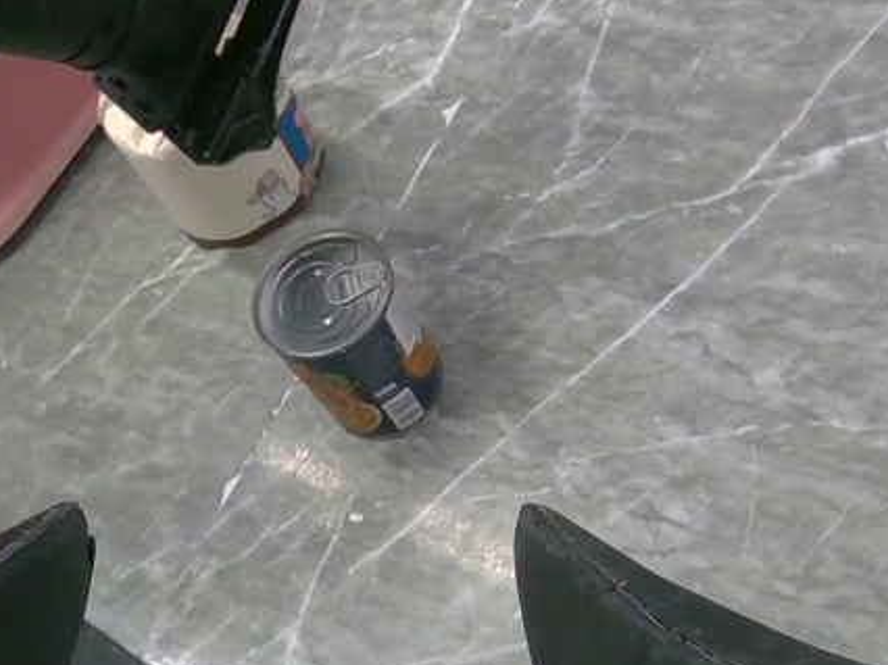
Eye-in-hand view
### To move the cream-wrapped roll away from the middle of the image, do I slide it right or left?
Left

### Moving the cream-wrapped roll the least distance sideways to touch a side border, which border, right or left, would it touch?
Left

